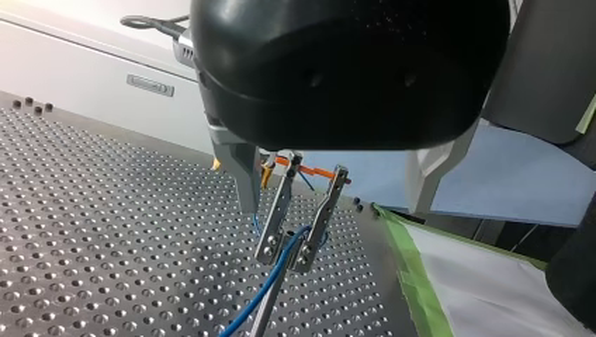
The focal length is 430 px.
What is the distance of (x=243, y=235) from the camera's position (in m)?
0.477

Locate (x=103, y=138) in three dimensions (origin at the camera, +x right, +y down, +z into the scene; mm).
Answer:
(-282, -62, 606)

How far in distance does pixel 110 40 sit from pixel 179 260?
0.851 meters

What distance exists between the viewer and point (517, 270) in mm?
671

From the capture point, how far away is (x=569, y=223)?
742 millimetres

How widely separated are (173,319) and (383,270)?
0.265 metres

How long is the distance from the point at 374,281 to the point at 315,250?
0.856 ft

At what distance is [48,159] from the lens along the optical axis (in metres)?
0.490

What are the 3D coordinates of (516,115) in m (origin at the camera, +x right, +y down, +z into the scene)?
(0.597, -0.185, 1.198)

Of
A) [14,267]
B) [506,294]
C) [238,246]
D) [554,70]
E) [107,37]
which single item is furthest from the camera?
[554,70]

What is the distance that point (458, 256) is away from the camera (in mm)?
634

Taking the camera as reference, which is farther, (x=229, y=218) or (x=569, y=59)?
(x=569, y=59)

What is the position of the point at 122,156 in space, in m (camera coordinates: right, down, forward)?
(-0.239, -0.034, 0.568)

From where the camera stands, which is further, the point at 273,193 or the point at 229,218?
the point at 273,193

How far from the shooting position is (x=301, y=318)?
1.204 ft

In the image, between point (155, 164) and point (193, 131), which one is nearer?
point (155, 164)

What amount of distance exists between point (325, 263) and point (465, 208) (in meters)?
0.368

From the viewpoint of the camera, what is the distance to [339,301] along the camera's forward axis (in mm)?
411

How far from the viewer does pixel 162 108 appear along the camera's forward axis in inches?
43.37

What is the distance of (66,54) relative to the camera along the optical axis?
1.045 meters

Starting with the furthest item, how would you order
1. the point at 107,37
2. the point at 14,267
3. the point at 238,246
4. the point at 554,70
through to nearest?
the point at 554,70, the point at 107,37, the point at 238,246, the point at 14,267

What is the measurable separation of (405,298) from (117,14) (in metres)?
0.951

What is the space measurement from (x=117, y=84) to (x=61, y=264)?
845mm
